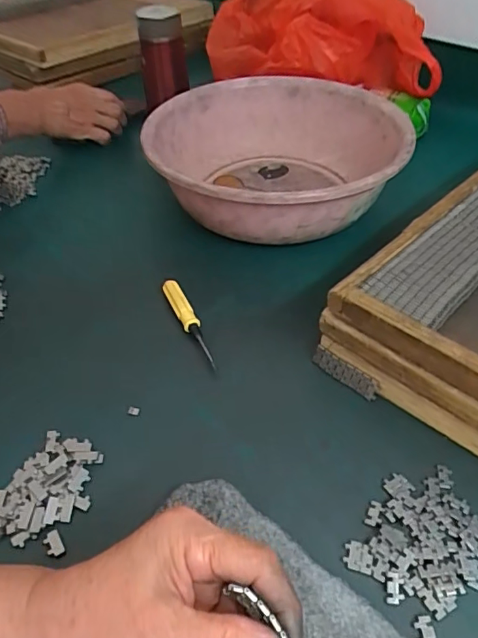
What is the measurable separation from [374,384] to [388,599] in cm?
15.8

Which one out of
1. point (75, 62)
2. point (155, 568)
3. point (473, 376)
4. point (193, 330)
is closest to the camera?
point (155, 568)

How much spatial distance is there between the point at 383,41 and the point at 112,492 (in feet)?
2.469

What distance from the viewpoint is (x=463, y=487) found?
0.354m

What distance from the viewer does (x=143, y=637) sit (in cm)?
21.4

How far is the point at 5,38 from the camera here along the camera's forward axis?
2.856 ft

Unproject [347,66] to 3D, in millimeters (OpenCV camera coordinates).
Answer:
(162, -376, 750)

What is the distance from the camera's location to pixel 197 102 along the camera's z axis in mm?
651

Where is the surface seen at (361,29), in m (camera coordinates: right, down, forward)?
(0.186, -0.439, 0.765)

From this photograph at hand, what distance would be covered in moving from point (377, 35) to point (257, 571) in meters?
0.774

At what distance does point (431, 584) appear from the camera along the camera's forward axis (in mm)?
306

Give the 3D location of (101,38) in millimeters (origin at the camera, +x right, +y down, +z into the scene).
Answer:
(-267, -544, 978)

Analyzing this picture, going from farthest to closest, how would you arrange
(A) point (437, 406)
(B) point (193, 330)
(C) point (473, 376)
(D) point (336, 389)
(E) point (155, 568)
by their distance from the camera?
1. (B) point (193, 330)
2. (D) point (336, 389)
3. (A) point (437, 406)
4. (C) point (473, 376)
5. (E) point (155, 568)

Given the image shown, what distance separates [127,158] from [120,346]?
15.63 inches

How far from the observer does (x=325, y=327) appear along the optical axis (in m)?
0.418

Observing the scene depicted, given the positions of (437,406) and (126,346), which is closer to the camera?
(437,406)

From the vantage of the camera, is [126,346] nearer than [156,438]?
No

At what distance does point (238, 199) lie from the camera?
48.5 centimetres

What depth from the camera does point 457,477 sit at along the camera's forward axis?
35.9cm

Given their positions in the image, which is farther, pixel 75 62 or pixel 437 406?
pixel 75 62

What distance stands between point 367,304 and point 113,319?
0.260m

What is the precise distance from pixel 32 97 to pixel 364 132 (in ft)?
1.489

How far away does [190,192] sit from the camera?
0.503 m
